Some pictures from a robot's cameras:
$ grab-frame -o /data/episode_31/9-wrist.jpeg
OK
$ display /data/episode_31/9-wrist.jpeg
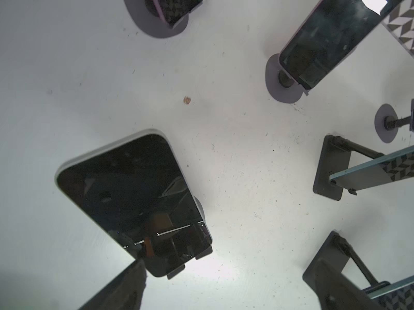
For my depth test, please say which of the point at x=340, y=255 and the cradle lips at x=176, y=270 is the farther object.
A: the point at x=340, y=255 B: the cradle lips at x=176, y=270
A
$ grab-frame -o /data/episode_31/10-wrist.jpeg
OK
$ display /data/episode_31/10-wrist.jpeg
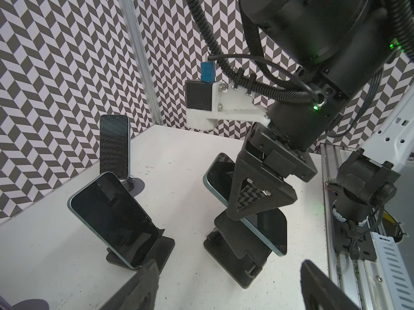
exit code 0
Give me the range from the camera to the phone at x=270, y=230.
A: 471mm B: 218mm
B
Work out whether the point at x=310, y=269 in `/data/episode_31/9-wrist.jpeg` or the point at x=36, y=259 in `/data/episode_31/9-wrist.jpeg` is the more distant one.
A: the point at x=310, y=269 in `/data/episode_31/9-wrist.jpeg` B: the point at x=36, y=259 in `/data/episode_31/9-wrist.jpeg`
A
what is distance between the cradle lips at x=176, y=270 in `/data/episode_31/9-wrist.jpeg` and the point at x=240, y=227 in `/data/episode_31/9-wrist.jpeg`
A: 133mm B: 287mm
A
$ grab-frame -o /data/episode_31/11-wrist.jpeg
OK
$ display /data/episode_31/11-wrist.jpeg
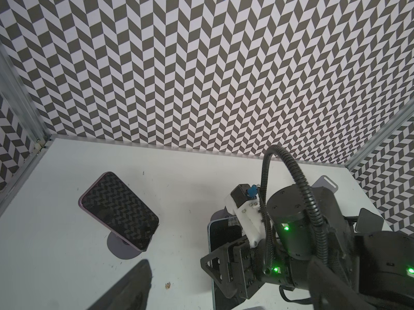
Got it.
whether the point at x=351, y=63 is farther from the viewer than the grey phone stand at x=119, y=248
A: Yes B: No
A
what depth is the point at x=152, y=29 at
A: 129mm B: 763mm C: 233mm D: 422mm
D
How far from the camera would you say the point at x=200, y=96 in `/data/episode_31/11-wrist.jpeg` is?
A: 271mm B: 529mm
B
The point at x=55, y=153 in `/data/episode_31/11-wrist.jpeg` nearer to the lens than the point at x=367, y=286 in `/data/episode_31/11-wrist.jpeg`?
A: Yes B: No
B
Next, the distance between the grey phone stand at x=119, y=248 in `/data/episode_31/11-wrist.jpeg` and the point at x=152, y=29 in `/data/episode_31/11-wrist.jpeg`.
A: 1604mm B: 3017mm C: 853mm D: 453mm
D
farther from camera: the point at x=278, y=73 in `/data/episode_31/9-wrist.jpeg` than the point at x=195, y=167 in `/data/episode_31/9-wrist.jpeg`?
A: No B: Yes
B
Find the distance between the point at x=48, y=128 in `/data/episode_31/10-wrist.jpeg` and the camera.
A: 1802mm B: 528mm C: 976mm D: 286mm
B
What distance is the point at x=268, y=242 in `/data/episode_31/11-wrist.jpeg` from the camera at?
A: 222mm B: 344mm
A
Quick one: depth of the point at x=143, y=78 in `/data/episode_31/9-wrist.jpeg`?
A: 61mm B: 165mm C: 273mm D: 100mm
C
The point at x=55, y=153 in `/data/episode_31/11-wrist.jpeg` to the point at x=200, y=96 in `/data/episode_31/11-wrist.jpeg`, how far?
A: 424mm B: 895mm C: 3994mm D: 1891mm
A
